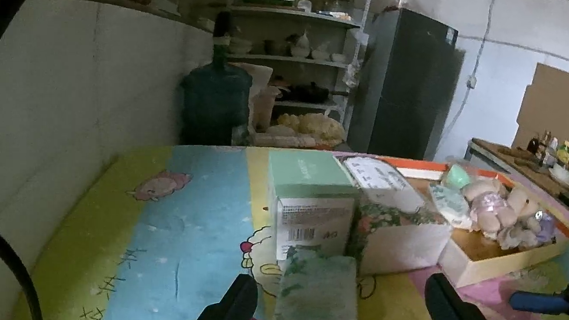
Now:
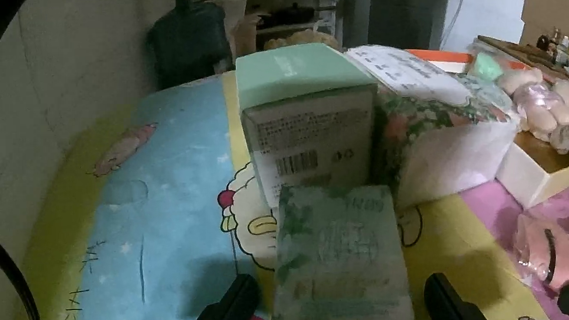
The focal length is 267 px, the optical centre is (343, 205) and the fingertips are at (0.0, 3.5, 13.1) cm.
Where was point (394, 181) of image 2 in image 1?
[359, 255]
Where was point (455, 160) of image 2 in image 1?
[402, 249]
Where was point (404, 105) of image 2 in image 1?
[373, 209]
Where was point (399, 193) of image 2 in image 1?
[362, 263]
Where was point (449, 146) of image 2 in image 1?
[397, 239]
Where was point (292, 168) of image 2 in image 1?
[298, 236]
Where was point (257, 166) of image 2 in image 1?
[277, 231]
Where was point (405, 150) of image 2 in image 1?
[368, 237]
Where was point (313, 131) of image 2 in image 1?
[315, 217]
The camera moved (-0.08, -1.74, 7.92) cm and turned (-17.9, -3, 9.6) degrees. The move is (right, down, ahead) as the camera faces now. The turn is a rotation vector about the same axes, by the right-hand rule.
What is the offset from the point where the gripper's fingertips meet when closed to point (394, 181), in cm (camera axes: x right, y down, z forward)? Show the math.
Match in image 1: (359, 255)
Lens distortion: small
With the camera's turn undone = (359, 255) rotated by (17.9, 3, -9.6) degrees = (374, 167)
Parallax in x = 374 − 394 = -20 px
Pixels from centre = 374 − 343 = 31 px
Depth = (focal length × move right − pixels from centre × move ahead) / parallax = (267 × (-0.08) − 31 × 7.92) / (-20) = (-21.36 − 245.52) / (-20) = -266.88 / (-20) = 13.3 cm
Right of the camera = (x − centre x) × depth / focal length = (394 − 343) × 13.3 / 267 = 2.5 cm
Down from the camera = (y − centre y) × depth / focal length = (181 − 205) × 13.3 / 267 = -1.2 cm
Offset = (right, down, depth) − fingertips = (2.5, -1.2, 13.3) − (0.0, 3.5, 13.1) = (2.5, -4.7, 0.2) cm
Is that point where the fingertips would close? no
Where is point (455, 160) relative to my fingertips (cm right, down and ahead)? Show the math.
Match in image 1: (402, 249)
Lens distortion: too large to triangulate
Depth by eye ≈ 13.4 cm
Right of the camera ≈ 6.1 cm
Down from the camera ≈ -2.4 cm
Offset = (right, down, depth) − fingertips = (6.1, -2.4, 13.4) − (0.0, 3.5, 13.1) = (6.1, -5.9, 0.3) cm
Is that point where the fingertips would close? no
